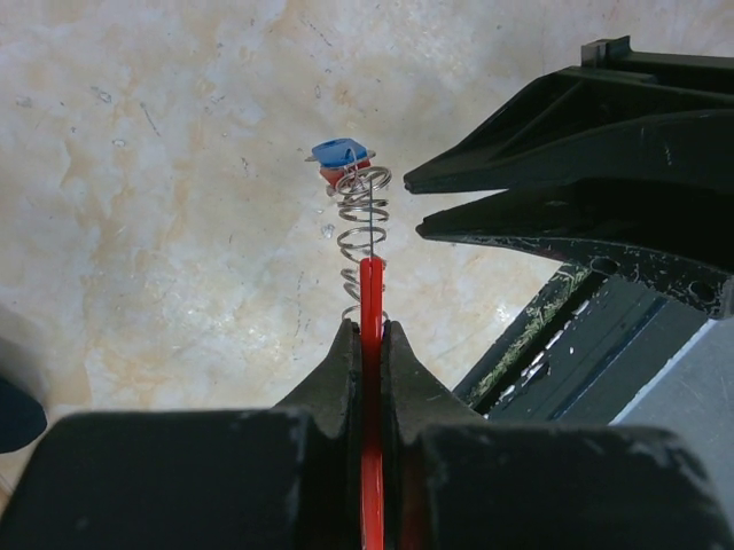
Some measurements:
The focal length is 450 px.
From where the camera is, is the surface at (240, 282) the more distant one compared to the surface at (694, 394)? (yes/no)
no
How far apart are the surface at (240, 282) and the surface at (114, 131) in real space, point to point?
0.112 m
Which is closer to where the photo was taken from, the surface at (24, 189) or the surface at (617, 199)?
the surface at (617, 199)
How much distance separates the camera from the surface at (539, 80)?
0.193 m
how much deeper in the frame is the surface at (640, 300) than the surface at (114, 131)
0.126 m
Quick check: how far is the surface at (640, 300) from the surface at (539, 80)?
0.257 m
